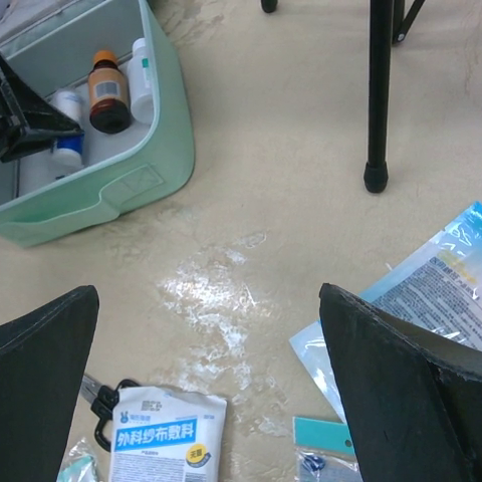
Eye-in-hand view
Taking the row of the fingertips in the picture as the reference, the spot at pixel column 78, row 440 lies below it.
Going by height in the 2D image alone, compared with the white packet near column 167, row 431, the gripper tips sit higher.
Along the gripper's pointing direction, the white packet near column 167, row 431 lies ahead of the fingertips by 0.6 cm.
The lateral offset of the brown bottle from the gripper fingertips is 11.3 cm left.
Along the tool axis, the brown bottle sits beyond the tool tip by 33.5 cm.
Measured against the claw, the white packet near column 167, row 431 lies left.
